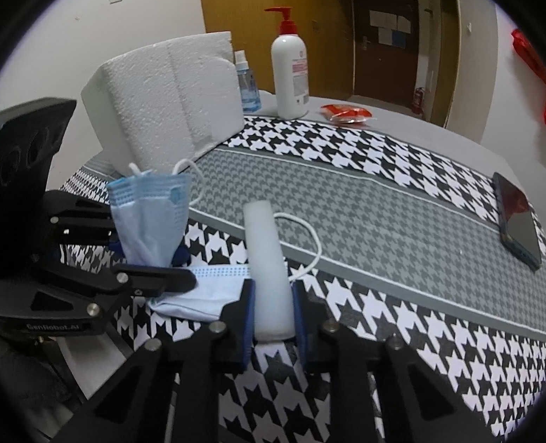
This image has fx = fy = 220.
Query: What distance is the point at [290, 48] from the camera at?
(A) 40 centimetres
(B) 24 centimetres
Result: B
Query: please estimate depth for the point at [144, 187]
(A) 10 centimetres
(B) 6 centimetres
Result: A
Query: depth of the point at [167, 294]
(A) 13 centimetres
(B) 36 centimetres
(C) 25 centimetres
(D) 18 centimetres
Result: A
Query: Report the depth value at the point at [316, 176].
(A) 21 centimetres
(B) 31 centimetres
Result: A
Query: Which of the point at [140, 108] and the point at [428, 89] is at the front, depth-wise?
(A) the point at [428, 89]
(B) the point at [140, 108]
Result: B
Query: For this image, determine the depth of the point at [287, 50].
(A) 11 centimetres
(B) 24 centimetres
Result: B
